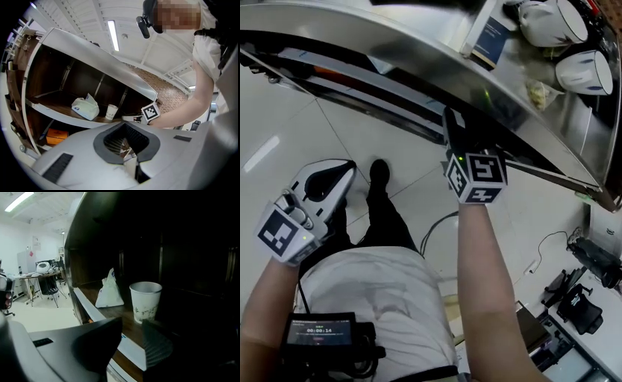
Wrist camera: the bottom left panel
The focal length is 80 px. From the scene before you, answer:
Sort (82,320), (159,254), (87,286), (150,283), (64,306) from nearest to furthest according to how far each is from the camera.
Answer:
(150,283) < (159,254) < (87,286) < (82,320) < (64,306)

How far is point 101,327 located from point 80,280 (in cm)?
49.7

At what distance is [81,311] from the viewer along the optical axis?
553mm

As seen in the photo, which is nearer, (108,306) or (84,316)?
(108,306)

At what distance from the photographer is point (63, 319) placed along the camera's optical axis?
1.282 metres

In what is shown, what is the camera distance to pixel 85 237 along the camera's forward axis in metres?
0.312

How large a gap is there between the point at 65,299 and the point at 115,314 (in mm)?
2211

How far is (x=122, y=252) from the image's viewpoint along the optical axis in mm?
636

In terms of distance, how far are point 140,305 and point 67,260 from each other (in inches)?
18.86

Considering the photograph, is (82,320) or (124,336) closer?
(124,336)

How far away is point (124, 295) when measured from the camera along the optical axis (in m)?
0.330

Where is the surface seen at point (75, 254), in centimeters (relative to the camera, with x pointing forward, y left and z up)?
(45.3, 26.8, 19.1)

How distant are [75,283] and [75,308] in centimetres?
17.6

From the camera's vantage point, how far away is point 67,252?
16.48 inches

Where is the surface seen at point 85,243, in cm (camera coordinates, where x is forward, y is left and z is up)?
(41.1, 19.8, 23.4)

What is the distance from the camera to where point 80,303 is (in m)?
0.532

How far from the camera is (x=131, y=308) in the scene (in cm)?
23.6

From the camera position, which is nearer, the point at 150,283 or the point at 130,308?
the point at 150,283

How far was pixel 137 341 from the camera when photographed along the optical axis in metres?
0.136

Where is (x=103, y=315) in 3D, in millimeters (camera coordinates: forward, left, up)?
(221, 42, -78)

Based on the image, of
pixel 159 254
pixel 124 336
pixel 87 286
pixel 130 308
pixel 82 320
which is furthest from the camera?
pixel 82 320

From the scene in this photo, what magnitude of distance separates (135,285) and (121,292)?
0.624ft

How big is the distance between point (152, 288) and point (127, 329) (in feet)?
0.351
